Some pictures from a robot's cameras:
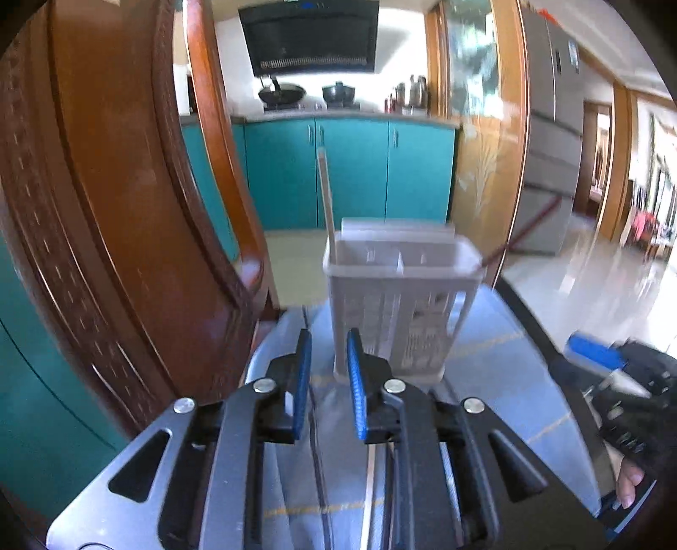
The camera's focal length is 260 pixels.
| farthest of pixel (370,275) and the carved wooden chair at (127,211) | Pixel (370,275). |
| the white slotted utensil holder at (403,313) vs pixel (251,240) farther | Pixel (251,240). |
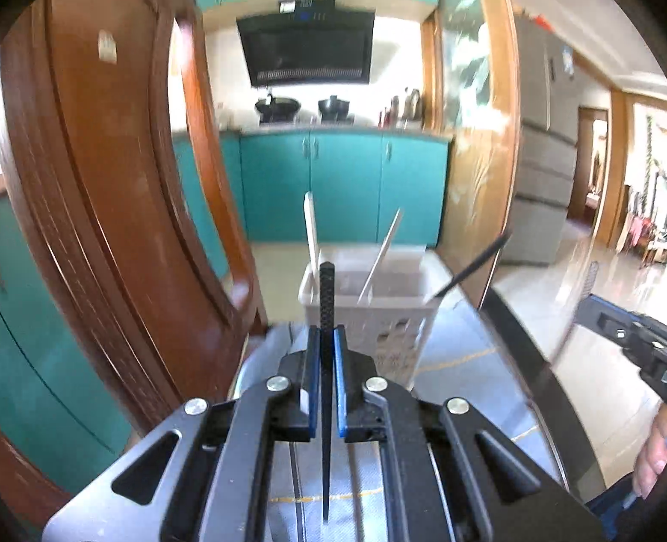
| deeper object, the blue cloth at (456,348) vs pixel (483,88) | Pixel (483,88). |
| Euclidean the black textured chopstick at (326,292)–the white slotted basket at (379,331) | 6.1 in. |
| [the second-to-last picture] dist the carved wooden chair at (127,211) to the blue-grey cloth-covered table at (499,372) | 16.3 in. |
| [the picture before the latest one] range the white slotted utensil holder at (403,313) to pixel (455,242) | 3.9 in. |
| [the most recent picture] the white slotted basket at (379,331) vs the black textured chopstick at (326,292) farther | The white slotted basket. |
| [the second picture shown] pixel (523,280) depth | 55.3 in. |
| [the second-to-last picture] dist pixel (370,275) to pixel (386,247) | 2.8 in. |
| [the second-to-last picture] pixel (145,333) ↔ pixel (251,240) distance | 9.0 in. |
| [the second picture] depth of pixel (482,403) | 11.0 in. |
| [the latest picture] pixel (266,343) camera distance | 14.5 in. |
